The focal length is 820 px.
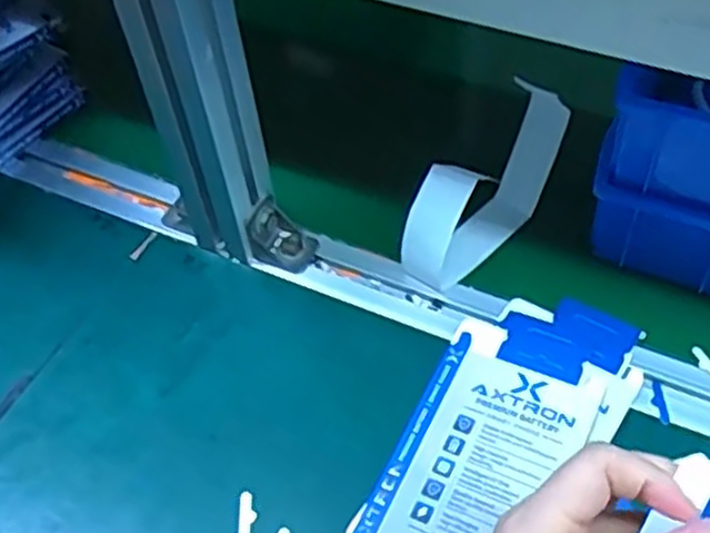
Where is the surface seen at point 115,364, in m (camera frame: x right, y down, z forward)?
(-0.139, 0.057, 0.477)

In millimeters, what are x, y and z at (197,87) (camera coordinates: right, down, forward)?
(-81, -91, 433)

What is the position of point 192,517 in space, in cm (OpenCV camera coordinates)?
(-8.3, 12.8, 41.5)

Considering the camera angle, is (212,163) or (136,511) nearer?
(136,511)

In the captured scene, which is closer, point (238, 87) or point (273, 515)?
point (273, 515)

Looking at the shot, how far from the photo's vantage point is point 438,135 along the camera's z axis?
798 millimetres

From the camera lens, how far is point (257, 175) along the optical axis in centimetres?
49.5

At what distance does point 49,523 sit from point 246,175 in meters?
0.217

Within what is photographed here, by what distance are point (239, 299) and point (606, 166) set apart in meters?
0.230

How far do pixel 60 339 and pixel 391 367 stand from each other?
19.7 cm

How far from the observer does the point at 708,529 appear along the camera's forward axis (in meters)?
0.266

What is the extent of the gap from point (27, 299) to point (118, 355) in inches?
3.13

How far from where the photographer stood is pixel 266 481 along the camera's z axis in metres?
0.424

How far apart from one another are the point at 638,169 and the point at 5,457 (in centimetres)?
37.5

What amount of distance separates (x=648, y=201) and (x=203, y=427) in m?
0.273

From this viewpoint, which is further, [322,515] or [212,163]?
[212,163]

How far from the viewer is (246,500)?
0.417 metres

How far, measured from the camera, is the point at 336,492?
414 millimetres

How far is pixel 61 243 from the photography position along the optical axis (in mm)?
542

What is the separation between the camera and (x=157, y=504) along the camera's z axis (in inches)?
16.57

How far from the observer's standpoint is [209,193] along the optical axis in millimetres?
487
